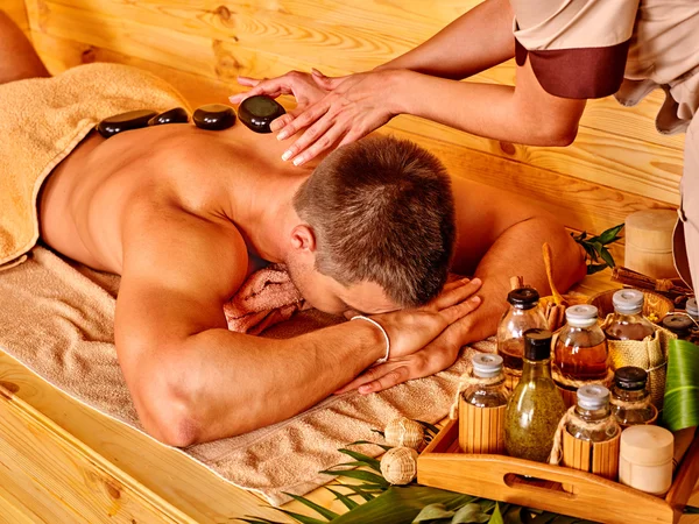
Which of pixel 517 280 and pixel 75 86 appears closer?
pixel 517 280

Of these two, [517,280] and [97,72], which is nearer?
[517,280]

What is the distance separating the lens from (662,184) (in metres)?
2.35

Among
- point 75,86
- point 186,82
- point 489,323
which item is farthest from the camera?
point 186,82

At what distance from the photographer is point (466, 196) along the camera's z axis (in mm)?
2191

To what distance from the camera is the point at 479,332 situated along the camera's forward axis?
79.2 inches

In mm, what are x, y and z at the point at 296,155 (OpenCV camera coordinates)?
(-107, -215, 2006)

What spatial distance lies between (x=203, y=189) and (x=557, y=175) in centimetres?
97

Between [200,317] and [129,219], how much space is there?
33 centimetres

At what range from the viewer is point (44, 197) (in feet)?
8.07

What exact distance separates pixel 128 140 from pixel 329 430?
980 millimetres

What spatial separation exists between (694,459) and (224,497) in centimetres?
73

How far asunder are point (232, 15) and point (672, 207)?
1582 millimetres

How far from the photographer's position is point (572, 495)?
1384mm

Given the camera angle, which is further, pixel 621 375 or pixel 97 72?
pixel 97 72

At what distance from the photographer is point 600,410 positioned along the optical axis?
1.33m

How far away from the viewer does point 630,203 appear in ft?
7.96

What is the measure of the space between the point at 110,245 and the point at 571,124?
106 centimetres

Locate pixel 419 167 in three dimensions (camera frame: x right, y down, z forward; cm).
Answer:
(13, -17, 183)

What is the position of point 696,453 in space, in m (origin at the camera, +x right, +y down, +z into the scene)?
(0.50, 0.28, 1.45)

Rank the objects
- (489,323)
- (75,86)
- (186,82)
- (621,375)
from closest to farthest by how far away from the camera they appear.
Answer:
(621,375), (489,323), (75,86), (186,82)

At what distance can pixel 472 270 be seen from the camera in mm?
2240

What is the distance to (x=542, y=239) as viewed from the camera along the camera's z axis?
2133 millimetres
